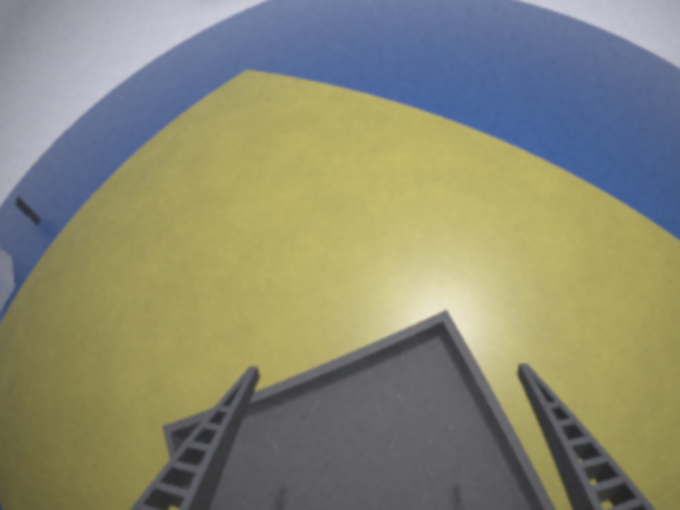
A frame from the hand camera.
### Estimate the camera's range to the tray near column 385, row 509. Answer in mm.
The camera is 182 millimetres from the tray near column 385, row 509.

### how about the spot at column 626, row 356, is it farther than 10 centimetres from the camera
Yes

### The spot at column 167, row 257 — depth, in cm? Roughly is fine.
The camera is 35 centimetres from the spot at column 167, row 257.

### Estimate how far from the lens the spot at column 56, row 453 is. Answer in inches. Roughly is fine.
10 inches or so.

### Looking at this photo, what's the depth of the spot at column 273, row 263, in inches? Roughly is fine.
That's 13 inches.

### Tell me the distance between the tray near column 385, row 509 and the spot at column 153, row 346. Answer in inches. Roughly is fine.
That's roughly 10 inches.

